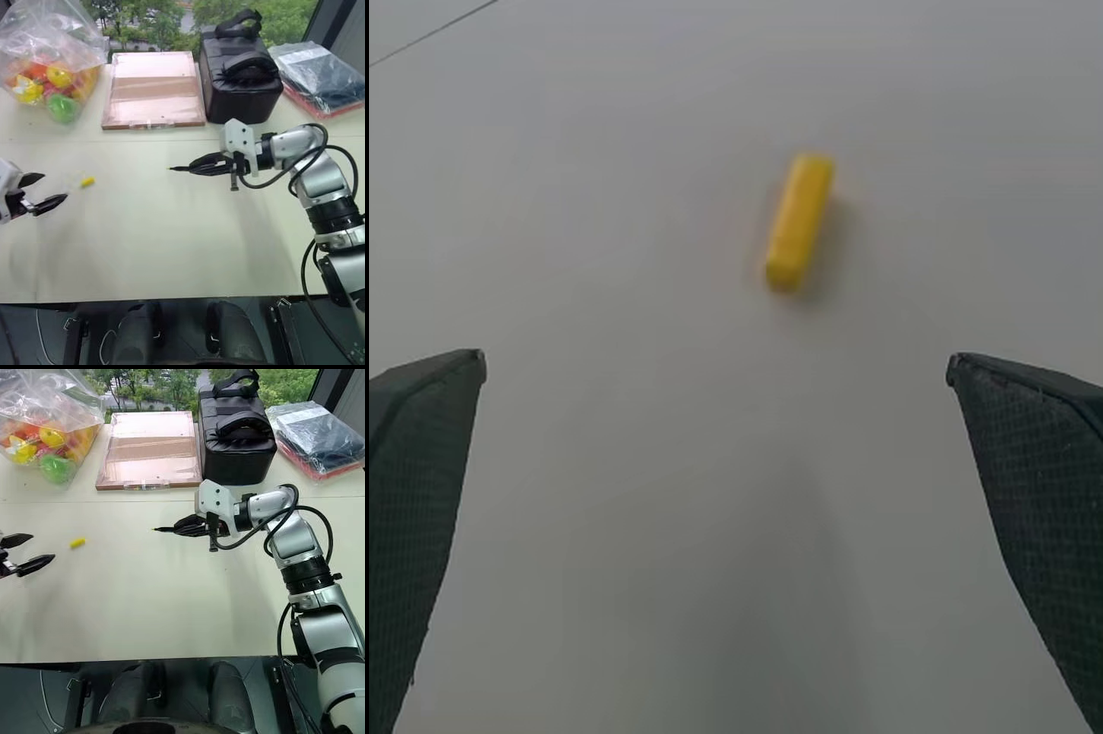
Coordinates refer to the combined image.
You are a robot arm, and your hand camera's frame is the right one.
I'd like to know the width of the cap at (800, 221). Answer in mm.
12 mm.

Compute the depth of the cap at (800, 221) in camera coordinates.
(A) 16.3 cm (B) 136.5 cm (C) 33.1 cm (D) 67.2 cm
(A) 16.3 cm

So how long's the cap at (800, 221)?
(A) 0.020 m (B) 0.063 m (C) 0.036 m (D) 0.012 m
(C) 0.036 m

